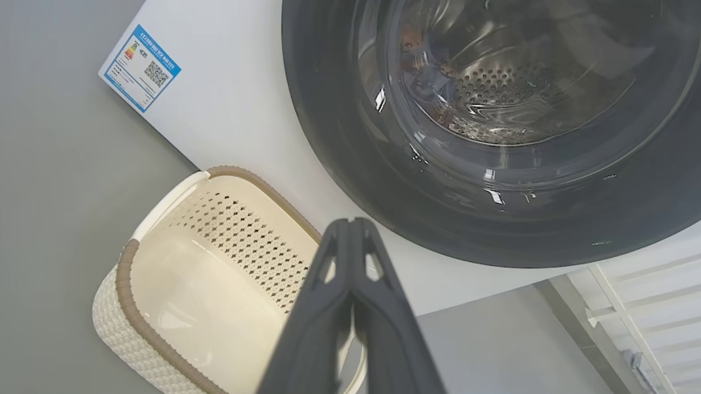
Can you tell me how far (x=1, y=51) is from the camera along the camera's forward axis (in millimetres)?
443

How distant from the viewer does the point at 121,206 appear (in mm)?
489

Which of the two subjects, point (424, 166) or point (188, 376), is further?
point (424, 166)

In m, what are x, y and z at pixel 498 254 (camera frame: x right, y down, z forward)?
(0.171, 0.067, 0.457)

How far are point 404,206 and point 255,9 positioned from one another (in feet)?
0.884

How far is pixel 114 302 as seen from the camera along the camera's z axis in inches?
13.39

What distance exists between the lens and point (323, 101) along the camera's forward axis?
0.400 m

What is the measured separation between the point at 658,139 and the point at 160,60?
1.799ft

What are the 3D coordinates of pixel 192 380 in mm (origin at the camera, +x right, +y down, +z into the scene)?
(-132, 153, 342)

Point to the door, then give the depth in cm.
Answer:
(331,80), 38.7 cm

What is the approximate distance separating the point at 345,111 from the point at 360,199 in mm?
109

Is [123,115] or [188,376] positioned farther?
[123,115]

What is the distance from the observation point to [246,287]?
572 mm

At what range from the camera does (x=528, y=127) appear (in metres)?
0.414

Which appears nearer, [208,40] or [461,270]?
[208,40]

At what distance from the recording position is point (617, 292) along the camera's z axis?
1460 millimetres

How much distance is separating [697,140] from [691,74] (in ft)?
0.203

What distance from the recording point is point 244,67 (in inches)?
17.28
